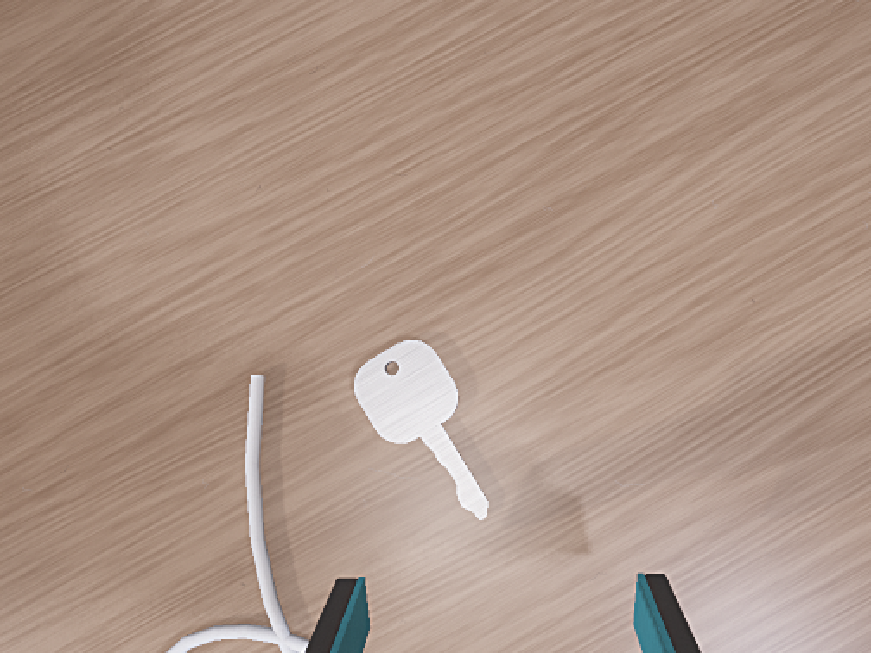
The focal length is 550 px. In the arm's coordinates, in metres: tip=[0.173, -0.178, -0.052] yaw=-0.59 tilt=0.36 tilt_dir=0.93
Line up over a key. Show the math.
Key: at (417, 410)
Going straight down, the gripper lands at: (499, 571)
Error right in the picture ≈ -0.022 m
Error up in the picture ≈ 0.045 m
Picture right, in the arm's axes = (cos(yaw), sin(yaw)) = (cos(-0.59), sin(-0.59)) = (0.831, -0.556)
Picture up, in the arm's axes = (-sin(yaw), cos(yaw)) = (0.556, 0.831)
Move = error right * picture right + error up * picture up = -0.022 * (0.831, -0.556) + 0.045 * (0.556, 0.831) = (0.007, 0.050) m
New position = tip + move = (0.173, -0.178) + (0.007, 0.050) = (0.180, -0.128) m
Distance to move = sqrt(0.007^2 + 0.050^2) = 0.050 m
Lined up before moving (within 0.02 m)? 0.050 >= 0.02, so no
